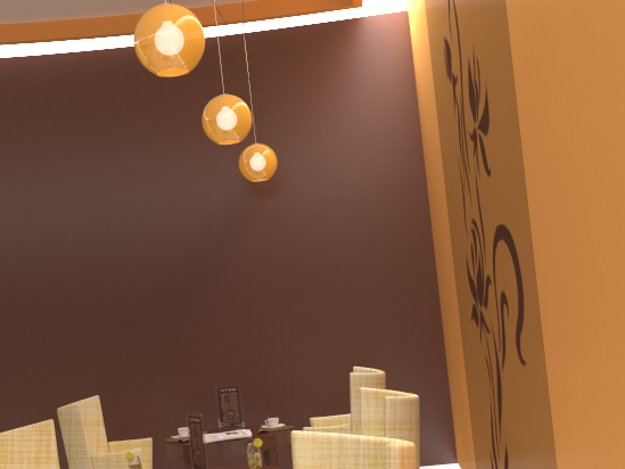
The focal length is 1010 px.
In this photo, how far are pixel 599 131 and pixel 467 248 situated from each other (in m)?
3.28

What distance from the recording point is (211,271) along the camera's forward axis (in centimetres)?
832

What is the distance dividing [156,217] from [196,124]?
0.84 m

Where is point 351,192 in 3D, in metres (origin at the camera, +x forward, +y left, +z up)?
(8.37, -0.31, 0.34)

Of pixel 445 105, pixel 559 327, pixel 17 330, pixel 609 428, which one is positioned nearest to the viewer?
pixel 609 428

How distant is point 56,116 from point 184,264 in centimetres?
162

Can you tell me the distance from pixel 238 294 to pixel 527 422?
14.3 ft

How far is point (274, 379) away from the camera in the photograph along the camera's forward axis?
8.26m

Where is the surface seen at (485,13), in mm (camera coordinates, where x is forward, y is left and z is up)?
(4273, -700, 898)

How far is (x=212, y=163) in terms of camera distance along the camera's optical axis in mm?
8391

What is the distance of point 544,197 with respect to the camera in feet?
11.1

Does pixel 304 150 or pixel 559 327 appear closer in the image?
pixel 559 327

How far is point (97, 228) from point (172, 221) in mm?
623

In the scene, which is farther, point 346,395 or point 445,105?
point 346,395

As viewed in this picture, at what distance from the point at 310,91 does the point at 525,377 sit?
4706mm

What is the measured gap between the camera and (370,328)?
8.29 metres

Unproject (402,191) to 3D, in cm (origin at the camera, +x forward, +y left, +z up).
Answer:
(835, -73, 34)

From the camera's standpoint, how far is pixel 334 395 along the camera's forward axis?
825 centimetres

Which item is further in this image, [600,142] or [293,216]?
[293,216]

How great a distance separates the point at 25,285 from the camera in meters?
8.13

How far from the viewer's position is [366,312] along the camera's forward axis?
829cm

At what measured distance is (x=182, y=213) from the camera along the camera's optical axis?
8.34 m

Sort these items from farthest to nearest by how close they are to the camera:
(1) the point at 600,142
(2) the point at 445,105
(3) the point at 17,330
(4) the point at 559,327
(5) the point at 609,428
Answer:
1. (3) the point at 17,330
2. (2) the point at 445,105
3. (4) the point at 559,327
4. (5) the point at 609,428
5. (1) the point at 600,142
